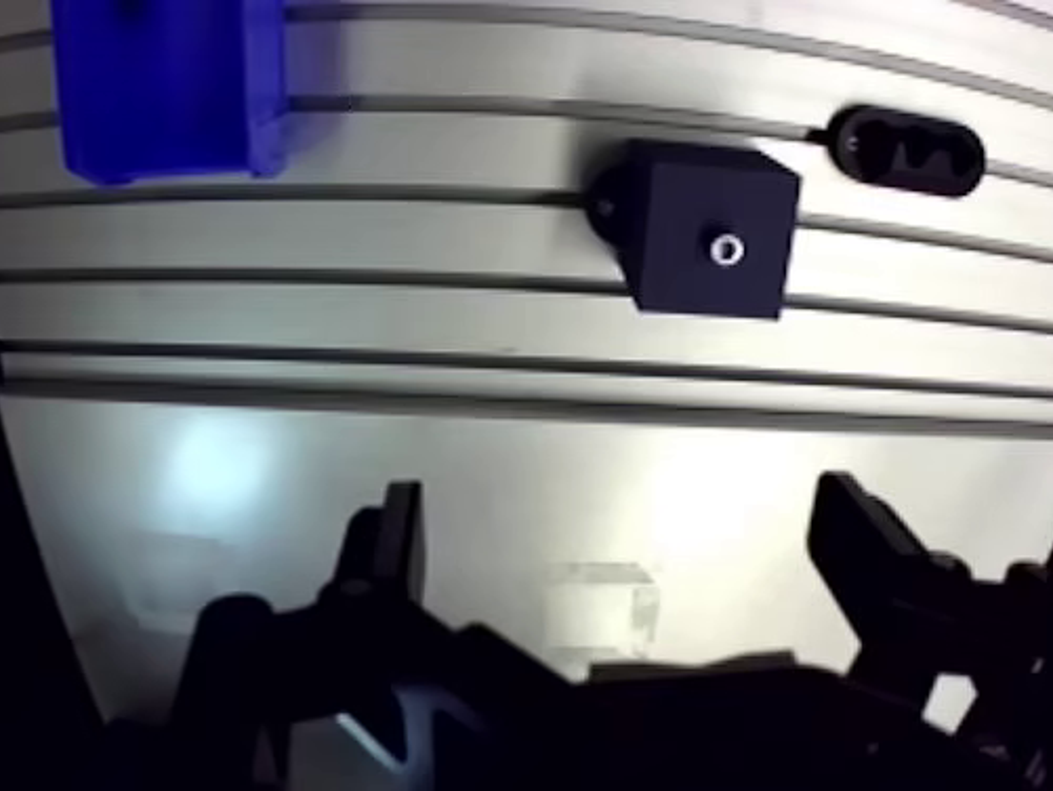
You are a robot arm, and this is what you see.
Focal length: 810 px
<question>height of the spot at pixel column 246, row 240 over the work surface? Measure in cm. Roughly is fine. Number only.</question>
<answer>0</answer>
